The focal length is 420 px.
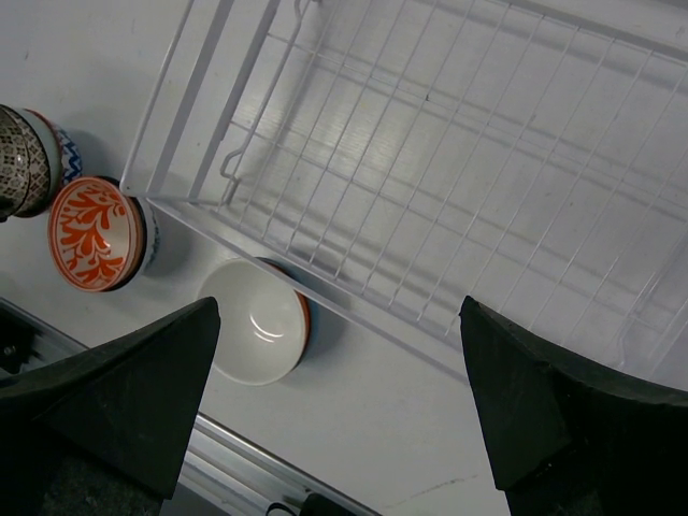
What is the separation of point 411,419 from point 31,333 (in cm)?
49.5

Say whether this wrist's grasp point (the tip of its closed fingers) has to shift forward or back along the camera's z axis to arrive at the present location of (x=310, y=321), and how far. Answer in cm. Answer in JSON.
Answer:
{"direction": "forward", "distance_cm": 23.5}

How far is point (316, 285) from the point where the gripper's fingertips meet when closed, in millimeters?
278

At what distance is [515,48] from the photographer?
0.36 m

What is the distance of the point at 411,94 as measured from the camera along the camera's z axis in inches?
15.18

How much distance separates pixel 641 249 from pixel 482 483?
0.819ft

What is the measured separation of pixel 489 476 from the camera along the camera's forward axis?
387 mm

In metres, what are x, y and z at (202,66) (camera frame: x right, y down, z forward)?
(-0.114, -0.145, 0.320)

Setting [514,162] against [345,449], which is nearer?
[514,162]

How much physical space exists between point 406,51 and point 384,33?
0.03 meters

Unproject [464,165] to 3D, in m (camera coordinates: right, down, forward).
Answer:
(0.100, -0.080, 0.374)

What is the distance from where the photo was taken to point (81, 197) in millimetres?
439

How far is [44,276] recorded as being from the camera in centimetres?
53.3

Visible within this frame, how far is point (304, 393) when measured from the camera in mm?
437

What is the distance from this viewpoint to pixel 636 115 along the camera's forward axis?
335 millimetres

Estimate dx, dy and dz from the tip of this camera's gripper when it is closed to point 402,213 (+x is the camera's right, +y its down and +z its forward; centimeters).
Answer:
(5.2, -5.8, 24.2)

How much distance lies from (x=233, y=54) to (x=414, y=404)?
1.303 ft

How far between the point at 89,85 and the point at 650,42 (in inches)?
22.41

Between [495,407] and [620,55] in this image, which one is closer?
[495,407]

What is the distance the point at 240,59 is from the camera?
43.4 cm

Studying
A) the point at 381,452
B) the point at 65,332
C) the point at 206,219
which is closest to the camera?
the point at 381,452

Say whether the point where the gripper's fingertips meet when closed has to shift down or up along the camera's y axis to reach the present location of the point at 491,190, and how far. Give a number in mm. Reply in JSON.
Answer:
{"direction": "up", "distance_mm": 76}

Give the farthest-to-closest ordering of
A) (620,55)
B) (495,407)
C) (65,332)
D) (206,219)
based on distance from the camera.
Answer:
1. (65,332)
2. (206,219)
3. (620,55)
4. (495,407)

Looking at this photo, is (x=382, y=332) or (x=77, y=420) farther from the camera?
(x=382, y=332)

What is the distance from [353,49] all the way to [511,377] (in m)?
0.38

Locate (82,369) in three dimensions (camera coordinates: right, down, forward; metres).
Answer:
(-0.055, 0.023, 0.085)

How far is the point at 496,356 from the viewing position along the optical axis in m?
0.11
